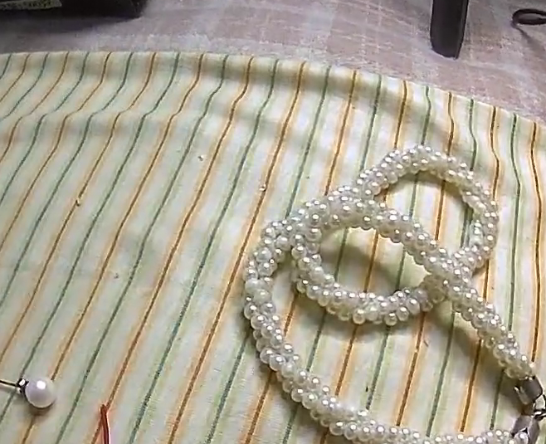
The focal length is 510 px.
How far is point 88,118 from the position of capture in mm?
177

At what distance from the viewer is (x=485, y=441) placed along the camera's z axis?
11.6cm

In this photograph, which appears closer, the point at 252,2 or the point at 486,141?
the point at 486,141

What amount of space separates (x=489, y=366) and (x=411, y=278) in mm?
34

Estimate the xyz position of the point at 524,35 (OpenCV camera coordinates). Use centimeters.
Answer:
(13.7, -10.7, 24.0)

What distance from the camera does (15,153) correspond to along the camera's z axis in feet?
0.55

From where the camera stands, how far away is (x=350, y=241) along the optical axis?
5.96 inches

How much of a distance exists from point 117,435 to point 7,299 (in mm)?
56

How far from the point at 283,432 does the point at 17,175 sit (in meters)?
0.12

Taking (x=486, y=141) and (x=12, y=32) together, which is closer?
(x=486, y=141)

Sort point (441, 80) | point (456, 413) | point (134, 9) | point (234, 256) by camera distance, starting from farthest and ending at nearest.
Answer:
point (134, 9) → point (441, 80) → point (234, 256) → point (456, 413)

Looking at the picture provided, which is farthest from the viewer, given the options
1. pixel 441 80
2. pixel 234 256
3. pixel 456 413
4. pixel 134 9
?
pixel 134 9

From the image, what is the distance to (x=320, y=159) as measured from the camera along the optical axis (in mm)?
169

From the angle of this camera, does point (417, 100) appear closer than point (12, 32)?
Yes

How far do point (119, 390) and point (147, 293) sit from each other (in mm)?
29

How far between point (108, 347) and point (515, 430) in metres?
0.12

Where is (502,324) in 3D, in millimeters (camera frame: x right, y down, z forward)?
(65, 24, 131)

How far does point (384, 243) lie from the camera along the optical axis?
15.1 centimetres

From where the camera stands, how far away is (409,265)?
14.9 centimetres

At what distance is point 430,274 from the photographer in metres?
0.14

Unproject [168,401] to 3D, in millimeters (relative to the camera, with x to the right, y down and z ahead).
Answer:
(-26, 46, 123)

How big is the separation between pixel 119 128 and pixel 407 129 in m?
0.10

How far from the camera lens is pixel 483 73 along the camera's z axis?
0.701 ft
